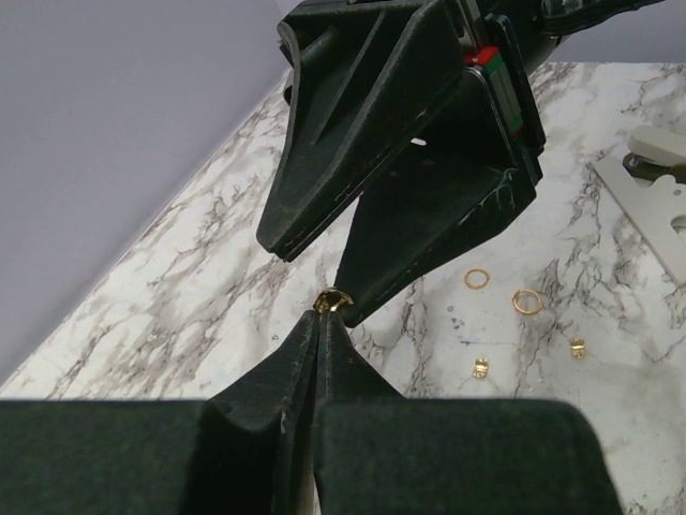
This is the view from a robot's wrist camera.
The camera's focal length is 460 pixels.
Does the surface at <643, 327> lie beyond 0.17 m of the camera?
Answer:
yes
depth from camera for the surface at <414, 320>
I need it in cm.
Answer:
40.8 cm
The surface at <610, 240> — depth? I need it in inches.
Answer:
15.6 in
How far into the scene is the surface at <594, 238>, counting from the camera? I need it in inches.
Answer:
15.8 in
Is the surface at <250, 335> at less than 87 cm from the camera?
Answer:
yes
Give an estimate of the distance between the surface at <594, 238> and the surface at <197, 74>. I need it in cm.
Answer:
55.1 cm
